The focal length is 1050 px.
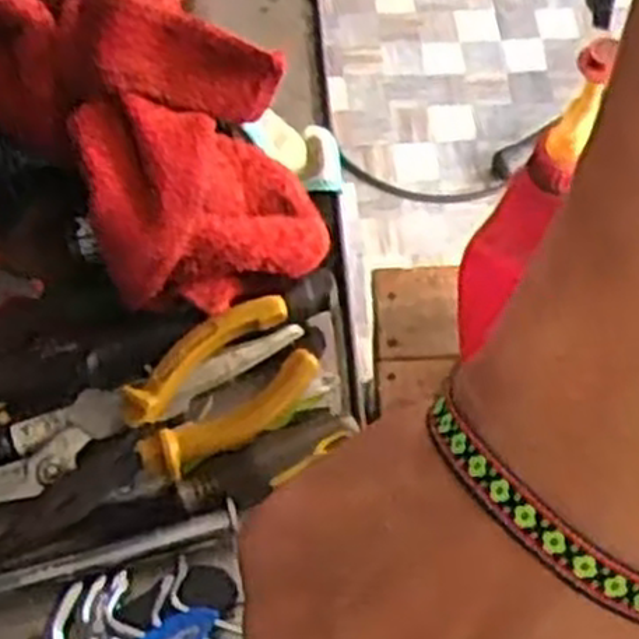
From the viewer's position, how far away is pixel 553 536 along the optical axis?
194mm

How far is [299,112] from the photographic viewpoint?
22.41 inches

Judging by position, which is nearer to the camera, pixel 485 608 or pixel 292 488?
pixel 485 608

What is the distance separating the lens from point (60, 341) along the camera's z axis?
1.633ft

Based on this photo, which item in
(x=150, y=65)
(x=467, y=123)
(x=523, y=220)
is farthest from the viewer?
(x=467, y=123)

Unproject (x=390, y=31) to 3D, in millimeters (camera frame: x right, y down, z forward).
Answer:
(117, -473, 1717)

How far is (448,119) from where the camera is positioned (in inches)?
64.97

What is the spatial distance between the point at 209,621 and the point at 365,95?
4.295 ft

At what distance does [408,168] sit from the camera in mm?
1606

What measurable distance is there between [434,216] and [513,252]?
0.819m

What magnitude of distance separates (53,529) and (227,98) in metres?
0.190

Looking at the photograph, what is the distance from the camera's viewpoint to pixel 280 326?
0.466m

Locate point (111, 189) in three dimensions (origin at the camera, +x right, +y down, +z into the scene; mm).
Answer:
(-80, -50, 410)

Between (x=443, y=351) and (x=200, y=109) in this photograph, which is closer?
(x=200, y=109)

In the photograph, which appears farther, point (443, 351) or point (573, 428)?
point (443, 351)

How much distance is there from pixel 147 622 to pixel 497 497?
0.258 metres

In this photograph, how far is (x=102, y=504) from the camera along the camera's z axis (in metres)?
0.450

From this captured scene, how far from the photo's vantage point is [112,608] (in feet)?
1.405

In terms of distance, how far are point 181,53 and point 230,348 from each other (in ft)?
0.419

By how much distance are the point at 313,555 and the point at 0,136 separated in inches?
12.94

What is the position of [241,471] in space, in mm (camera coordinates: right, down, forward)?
(-33, 64, 449)

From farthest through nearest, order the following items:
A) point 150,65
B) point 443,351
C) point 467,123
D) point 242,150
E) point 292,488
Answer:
1. point 467,123
2. point 443,351
3. point 242,150
4. point 150,65
5. point 292,488

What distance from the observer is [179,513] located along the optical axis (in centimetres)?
44.7
